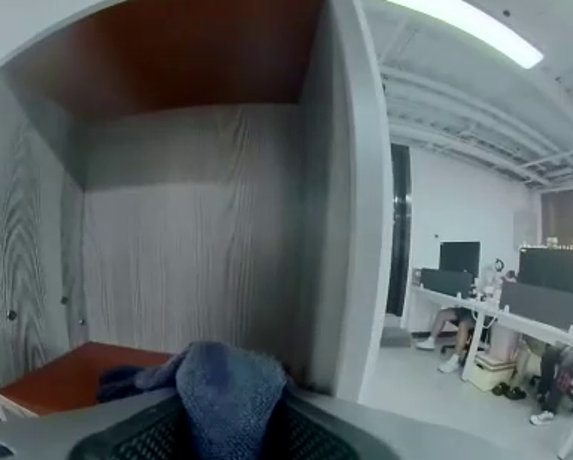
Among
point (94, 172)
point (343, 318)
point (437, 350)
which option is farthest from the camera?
point (437, 350)

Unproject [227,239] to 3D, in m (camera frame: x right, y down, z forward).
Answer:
(-0.056, 0.008, 0.211)

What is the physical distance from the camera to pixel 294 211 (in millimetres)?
217

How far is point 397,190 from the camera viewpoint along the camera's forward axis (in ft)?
10.97

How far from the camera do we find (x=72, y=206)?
181 mm

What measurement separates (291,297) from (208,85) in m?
0.21

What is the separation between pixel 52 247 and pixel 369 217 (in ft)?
0.87

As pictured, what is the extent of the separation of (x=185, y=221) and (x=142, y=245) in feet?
0.18

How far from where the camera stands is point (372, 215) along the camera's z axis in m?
0.09

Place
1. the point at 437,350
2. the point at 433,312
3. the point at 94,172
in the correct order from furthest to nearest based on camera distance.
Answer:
the point at 433,312 → the point at 437,350 → the point at 94,172

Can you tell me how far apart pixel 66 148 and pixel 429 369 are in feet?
10.11

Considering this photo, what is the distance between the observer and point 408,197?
331.8 centimetres

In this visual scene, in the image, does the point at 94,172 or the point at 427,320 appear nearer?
the point at 94,172

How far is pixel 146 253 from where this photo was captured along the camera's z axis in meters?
0.20

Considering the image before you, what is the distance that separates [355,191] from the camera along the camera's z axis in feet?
0.30

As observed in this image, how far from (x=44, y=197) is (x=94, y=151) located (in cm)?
8.6

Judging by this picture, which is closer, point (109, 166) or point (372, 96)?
point (372, 96)

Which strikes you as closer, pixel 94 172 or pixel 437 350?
pixel 94 172

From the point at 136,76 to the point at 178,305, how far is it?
0.725ft

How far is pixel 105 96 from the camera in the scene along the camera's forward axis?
0.17m

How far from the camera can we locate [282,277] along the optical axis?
21.1 cm

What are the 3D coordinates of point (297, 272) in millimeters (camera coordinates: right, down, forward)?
(11, 39, 208)

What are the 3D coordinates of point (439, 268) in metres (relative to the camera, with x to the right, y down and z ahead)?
(2.077, 0.426, 2.843)
